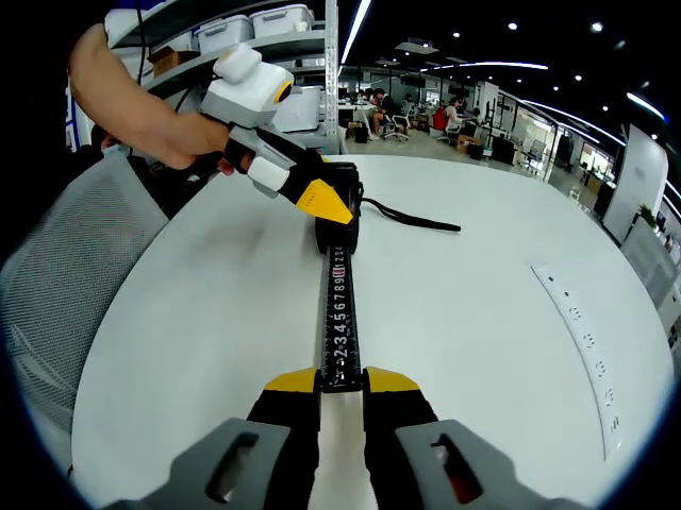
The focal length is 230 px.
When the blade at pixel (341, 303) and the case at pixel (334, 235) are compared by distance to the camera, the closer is the blade.
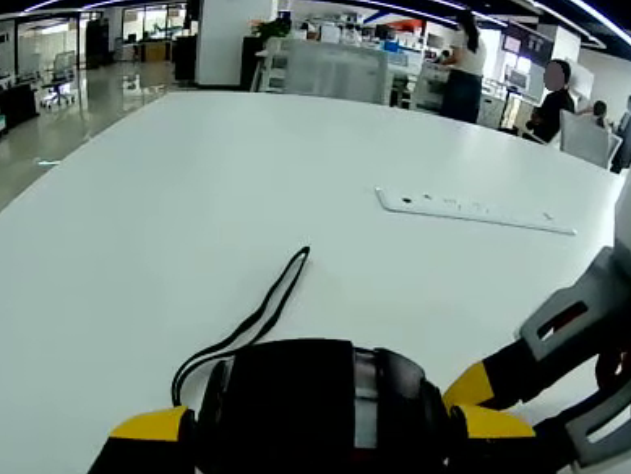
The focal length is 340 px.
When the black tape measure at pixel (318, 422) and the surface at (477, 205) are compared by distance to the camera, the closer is the black tape measure at pixel (318, 422).
